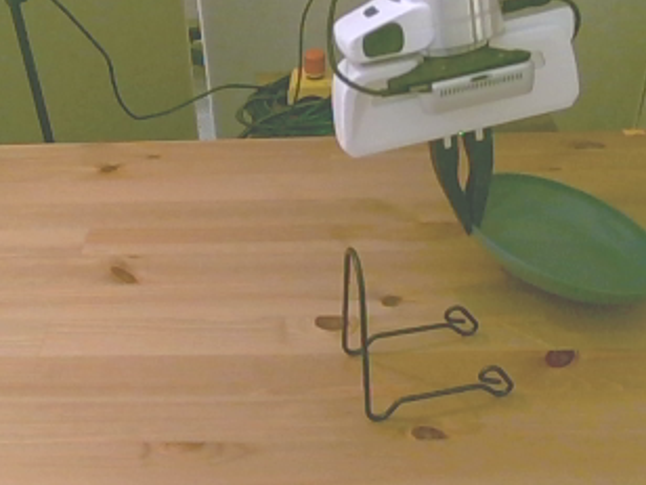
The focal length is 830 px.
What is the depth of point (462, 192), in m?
0.696
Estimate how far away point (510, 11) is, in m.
0.645
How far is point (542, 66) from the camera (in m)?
0.653
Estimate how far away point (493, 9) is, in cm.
61.2
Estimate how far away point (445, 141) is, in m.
0.675
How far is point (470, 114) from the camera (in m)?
0.661
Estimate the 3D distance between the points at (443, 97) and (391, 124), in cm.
4.6
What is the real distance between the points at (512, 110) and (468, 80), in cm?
4.6
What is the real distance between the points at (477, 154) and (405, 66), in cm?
10.9
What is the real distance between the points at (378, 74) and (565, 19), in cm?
16.1
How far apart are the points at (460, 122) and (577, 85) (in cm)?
10.0
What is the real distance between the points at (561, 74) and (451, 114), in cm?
9.3
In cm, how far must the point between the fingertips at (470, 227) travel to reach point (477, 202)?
3.1
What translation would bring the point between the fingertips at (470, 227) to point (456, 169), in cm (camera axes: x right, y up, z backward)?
-2.0, 5.0, 3.7
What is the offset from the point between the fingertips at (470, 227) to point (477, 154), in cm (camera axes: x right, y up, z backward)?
-0.3, 6.2, 4.0
